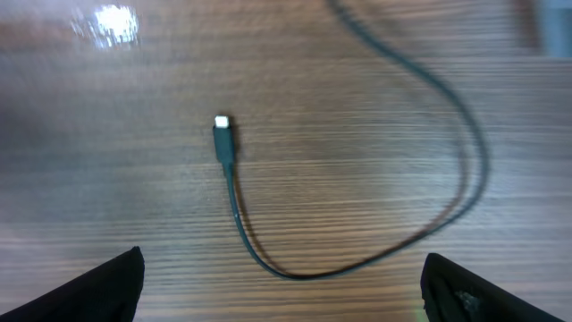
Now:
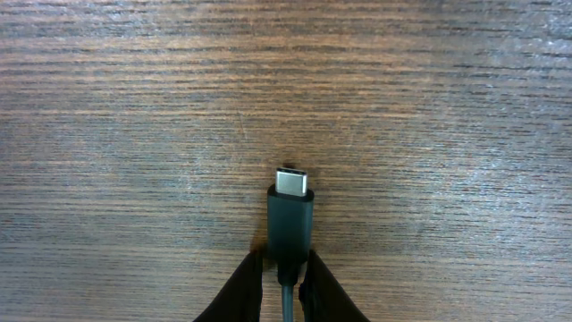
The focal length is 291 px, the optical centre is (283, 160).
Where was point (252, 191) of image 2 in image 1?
[206, 130]
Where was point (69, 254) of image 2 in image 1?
[117, 173]
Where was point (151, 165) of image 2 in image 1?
[159, 119]
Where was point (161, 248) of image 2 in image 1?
[165, 165]
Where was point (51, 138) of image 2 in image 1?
[114, 109]
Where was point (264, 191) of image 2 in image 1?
[211, 129]
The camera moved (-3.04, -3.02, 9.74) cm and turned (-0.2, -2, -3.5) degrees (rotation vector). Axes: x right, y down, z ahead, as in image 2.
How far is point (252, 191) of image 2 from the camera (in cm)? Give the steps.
In image 1: (206, 130)
Lens distortion: small
Corrected for the turn = (206, 130) rotated by (0.2, 2, 3.5) degrees = (219, 125)
Shift in y = 125 - 191 = -66 px
Pixels from centre = 125 - 160 = -35 px
Depth = (focal length * move down - pixels from centre * move ahead) / shift = (291 * (-3.02) - (-35) * 9.74) / (-66) = (-878.82 - (-340.9)) / (-66) = -537.92 / (-66) = 8.2 cm
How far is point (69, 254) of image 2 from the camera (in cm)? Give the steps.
In image 1: (117, 173)
Lens distortion: small
Corrected for the turn = (117, 173) rotated by (0.2, 2, 3.5) degrees = (130, 162)
Shift in y = 162 - 254 = -92 px
Pixels from centre = 162 - 160 = 2 px
Depth = (focal length * move down - pixels from centre * move ahead) / shift = (291 * (-3.02) - 2 * 9.74) / (-92) = (-878.82 - 19.48) / (-92) = -898.3 / (-92) = 9.8 cm
